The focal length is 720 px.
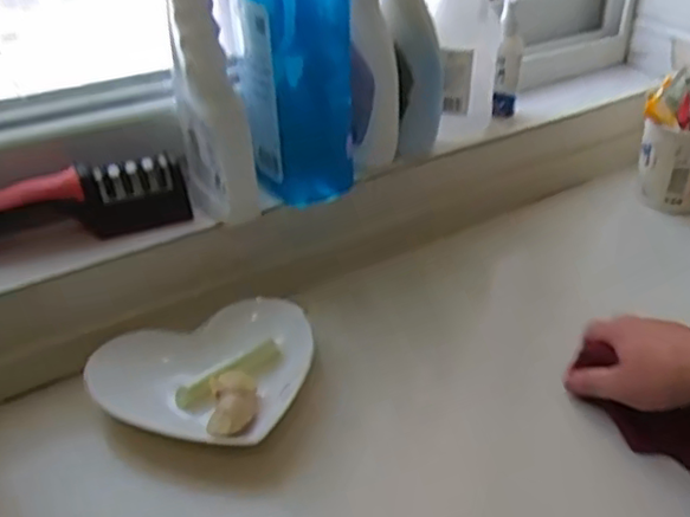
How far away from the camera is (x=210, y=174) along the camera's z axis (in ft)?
2.36

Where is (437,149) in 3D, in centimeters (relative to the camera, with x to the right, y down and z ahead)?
(10.9, -12.0, 83.9)

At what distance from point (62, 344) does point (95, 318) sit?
0.04 meters

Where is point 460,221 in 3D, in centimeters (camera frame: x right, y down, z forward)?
(14.2, -4.0, 86.2)

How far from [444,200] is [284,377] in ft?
1.04

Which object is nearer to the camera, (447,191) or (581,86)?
(447,191)

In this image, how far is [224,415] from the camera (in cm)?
58.0

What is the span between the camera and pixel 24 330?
63.8 centimetres

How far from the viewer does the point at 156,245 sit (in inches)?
26.94

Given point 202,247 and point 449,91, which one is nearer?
point 202,247

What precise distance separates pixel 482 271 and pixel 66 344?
1.611 feet

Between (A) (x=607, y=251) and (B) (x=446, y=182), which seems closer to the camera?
(B) (x=446, y=182)

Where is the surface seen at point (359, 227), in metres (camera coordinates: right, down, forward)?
(0.019, -0.029, 0.784)

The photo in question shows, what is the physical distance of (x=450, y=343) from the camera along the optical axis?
92.5cm

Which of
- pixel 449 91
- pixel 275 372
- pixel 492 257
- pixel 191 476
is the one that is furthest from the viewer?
pixel 492 257

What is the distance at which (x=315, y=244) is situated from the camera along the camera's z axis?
76.0cm

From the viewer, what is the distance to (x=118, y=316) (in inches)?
26.41

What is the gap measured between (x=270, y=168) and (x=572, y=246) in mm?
429

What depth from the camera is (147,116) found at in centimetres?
72.9

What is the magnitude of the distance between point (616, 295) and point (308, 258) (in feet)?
1.38

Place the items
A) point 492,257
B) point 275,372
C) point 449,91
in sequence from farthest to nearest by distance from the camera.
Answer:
point 492,257 > point 449,91 > point 275,372

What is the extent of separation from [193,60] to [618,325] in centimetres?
43.0

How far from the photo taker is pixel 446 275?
34.71 inches
